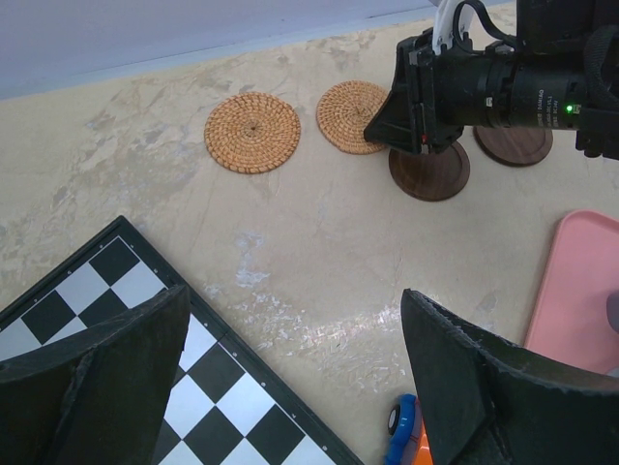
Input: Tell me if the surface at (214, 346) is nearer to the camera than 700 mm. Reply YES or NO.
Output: YES
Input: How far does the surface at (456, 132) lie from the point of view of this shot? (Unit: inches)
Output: 13.8
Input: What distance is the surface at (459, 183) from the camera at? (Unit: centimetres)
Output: 40.6
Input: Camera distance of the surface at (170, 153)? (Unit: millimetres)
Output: 417
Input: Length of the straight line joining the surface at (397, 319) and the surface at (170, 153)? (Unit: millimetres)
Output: 299
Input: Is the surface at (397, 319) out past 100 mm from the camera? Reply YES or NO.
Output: YES
